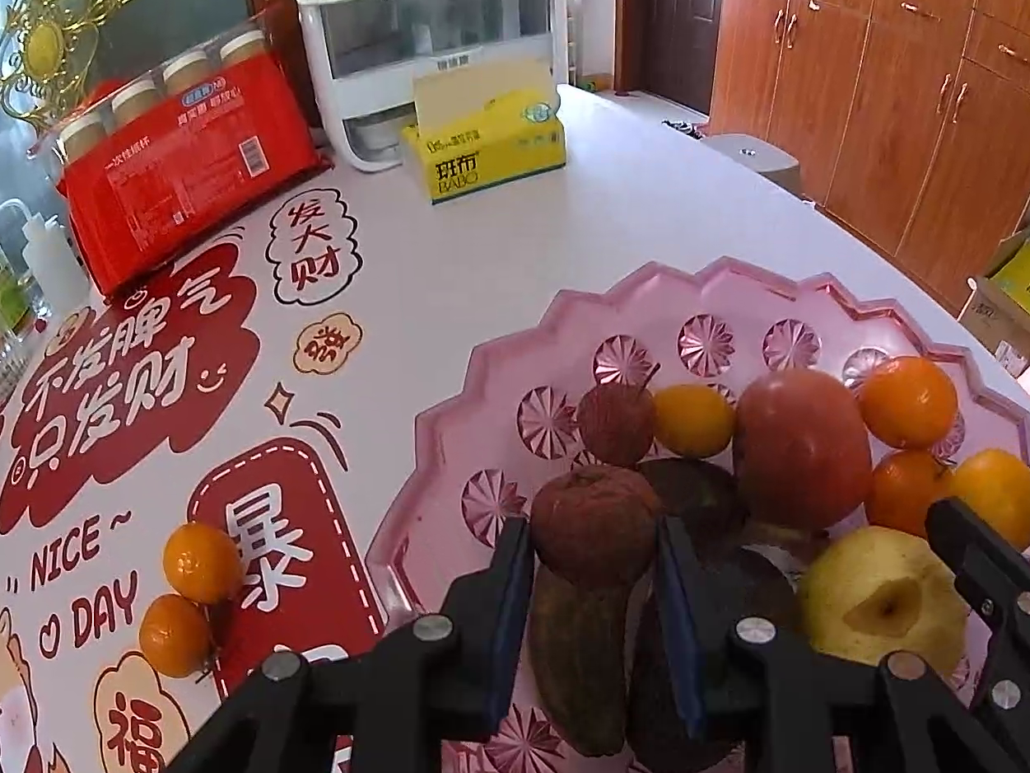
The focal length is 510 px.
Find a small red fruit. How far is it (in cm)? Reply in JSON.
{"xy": [615, 422], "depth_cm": 18.9}
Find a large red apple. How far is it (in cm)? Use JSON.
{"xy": [807, 447], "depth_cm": 17.3}
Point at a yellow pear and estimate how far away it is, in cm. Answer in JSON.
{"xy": [877, 603], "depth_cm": 13.9}
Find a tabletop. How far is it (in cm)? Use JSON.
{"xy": [506, 236], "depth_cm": 36.6}
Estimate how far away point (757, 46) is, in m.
1.507
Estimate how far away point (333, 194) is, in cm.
43.1
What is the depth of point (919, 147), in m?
1.193
